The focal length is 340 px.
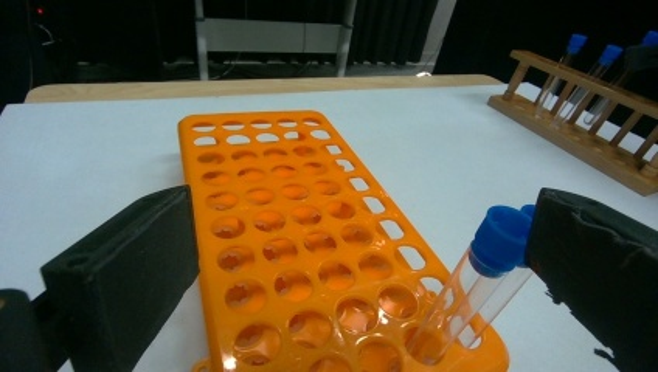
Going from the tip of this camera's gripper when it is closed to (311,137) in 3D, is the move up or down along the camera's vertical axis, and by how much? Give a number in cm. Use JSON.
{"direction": "up", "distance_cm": 4.8}

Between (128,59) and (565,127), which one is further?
(128,59)

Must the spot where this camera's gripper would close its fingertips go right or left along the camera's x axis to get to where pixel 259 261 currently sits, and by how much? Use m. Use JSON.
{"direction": "left", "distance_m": 0.044}

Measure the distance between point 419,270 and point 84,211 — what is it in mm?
232

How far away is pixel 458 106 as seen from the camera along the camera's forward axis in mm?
512

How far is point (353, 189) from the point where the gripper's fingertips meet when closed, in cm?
11.4

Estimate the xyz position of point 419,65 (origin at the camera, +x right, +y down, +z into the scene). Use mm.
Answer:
(738, -986, 2739)

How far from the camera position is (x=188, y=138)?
9.59 inches

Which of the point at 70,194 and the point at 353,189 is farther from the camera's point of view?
the point at 70,194

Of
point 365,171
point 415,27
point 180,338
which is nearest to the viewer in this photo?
point 180,338

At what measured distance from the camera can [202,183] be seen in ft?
0.680

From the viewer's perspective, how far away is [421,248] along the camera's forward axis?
0.193m

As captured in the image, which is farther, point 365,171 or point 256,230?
point 365,171

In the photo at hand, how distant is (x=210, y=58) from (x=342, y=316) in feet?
7.266

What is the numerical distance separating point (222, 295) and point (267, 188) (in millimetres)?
81

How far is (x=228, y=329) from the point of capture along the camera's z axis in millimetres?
138

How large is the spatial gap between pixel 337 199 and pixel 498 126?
363 mm

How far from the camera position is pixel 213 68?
2.020 meters

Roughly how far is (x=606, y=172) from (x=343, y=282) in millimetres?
412

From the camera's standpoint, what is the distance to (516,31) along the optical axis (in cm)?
118.8

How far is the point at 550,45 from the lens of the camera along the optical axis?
1084 millimetres

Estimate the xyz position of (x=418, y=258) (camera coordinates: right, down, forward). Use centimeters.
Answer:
(5.5, 4.4, 20.9)

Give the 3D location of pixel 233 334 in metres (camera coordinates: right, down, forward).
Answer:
(-0.039, 0.060, 0.137)

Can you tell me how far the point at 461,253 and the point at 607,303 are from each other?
0.208 meters

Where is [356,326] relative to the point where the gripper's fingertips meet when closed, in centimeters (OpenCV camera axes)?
(0.3, 5.6, 3.9)

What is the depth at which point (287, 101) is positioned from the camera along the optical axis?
0.432 meters

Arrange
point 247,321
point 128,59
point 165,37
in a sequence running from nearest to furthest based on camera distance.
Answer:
point 247,321 < point 128,59 < point 165,37
